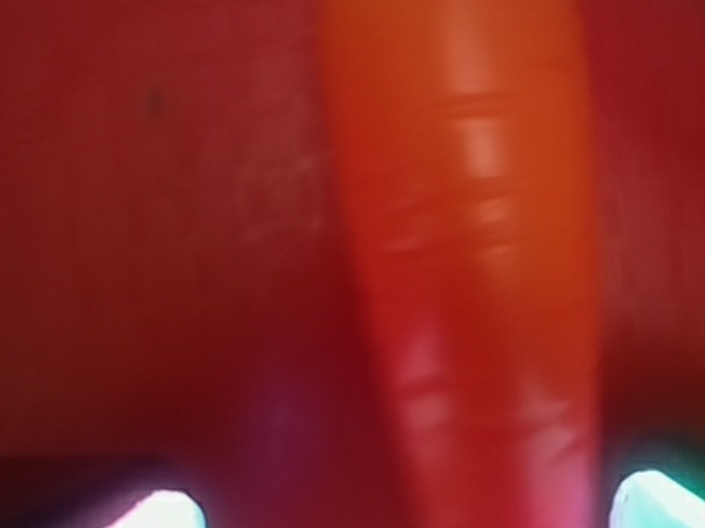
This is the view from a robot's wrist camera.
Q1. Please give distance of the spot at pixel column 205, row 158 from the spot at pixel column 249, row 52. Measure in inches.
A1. The spot at pixel column 249, row 52 lies at a distance from the spot at pixel column 205, row 158 of about 0.7in.

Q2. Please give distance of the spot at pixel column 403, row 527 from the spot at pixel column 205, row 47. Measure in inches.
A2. The spot at pixel column 205, row 47 lies at a distance from the spot at pixel column 403, row 527 of about 3.1in.

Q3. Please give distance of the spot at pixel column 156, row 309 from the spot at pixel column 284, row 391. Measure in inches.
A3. The spot at pixel column 284, row 391 lies at a distance from the spot at pixel column 156, row 309 of about 0.9in.

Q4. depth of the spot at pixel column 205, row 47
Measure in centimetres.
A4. The depth of the spot at pixel column 205, row 47 is 8.5cm.

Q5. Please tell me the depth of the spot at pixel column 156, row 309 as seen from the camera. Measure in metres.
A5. The distance between the lens and the spot at pixel column 156, row 309 is 0.086m.

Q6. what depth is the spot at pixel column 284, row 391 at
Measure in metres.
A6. Along the camera's viewing axis, the spot at pixel column 284, row 391 is 0.085m out.

